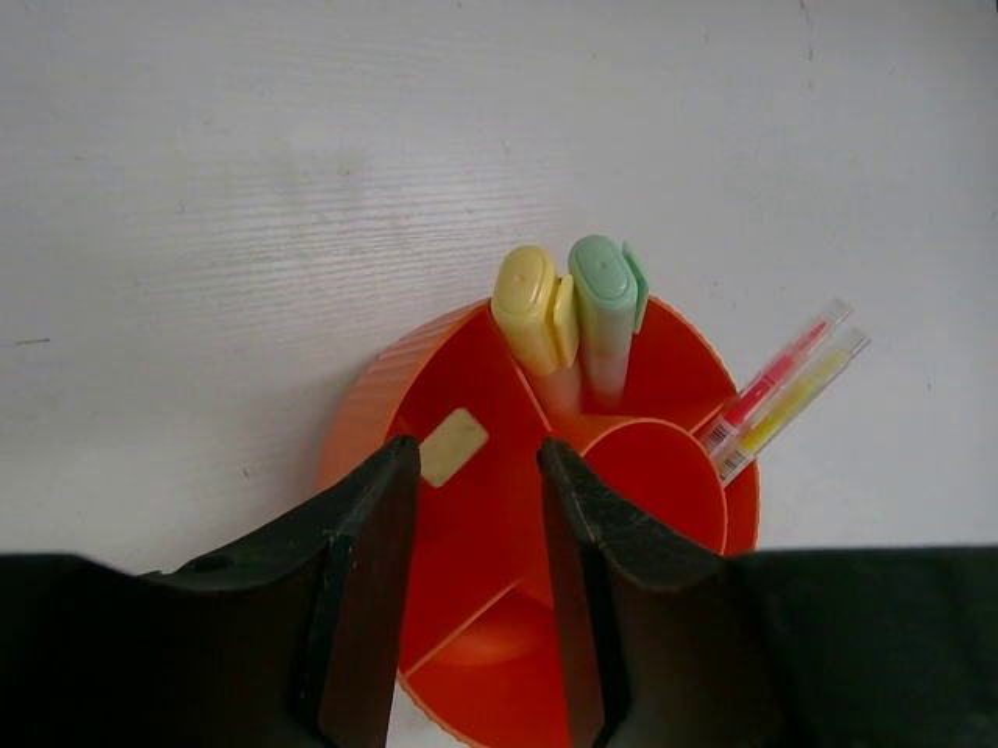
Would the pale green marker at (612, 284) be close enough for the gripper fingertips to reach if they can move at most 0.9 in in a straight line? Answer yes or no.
no
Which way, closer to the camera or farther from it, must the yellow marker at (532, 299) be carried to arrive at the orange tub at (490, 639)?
farther
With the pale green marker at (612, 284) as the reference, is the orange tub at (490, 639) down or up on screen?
down
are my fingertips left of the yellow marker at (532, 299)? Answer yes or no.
yes
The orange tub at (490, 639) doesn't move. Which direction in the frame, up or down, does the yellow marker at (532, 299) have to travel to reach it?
down
